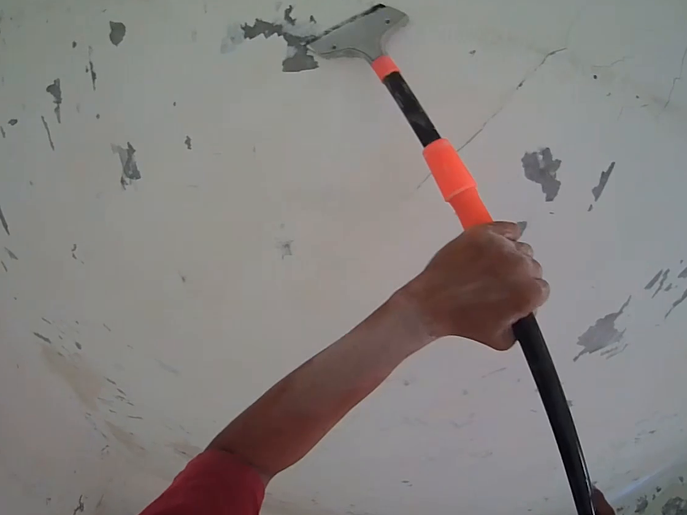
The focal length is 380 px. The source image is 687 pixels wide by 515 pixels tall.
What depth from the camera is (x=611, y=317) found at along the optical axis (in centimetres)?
53.0

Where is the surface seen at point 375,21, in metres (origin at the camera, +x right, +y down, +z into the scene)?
(0.033, -0.232, 0.319)

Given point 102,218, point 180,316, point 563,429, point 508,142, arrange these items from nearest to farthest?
point 563,429 → point 508,142 → point 102,218 → point 180,316

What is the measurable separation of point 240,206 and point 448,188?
296 mm

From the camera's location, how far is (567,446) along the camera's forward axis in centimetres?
26.9

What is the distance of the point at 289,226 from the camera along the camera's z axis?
1.650 ft

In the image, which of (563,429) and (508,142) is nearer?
(563,429)

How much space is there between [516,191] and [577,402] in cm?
57.0

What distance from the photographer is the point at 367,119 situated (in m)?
0.395

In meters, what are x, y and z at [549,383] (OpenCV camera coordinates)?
(0.177, 0.110, 0.277)

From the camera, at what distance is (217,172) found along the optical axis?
18.44 inches

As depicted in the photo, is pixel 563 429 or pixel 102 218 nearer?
pixel 563 429

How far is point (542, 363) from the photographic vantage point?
0.280 meters

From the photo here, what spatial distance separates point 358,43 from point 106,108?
1.191 ft

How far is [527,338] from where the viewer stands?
287 mm

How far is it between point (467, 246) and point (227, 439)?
0.292 metres

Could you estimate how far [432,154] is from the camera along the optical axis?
30.7 centimetres

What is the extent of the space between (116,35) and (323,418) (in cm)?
51.0

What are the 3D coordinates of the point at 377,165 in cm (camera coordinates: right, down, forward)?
(4.0, -10.7, 43.3)

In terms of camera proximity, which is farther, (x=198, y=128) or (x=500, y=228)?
(x=198, y=128)

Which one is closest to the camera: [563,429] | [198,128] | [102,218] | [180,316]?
[563,429]

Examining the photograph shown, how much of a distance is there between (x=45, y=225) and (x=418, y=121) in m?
0.712

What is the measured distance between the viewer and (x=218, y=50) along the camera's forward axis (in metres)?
0.369
